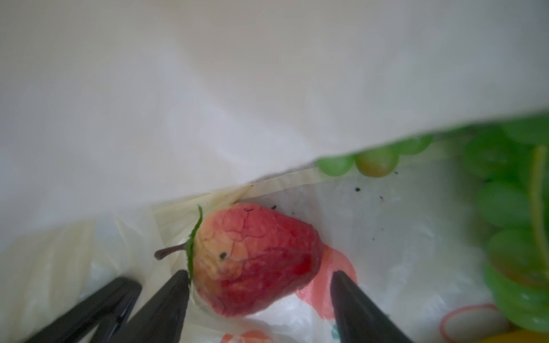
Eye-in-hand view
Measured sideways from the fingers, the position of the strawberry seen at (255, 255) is 0.4 centimetres left.
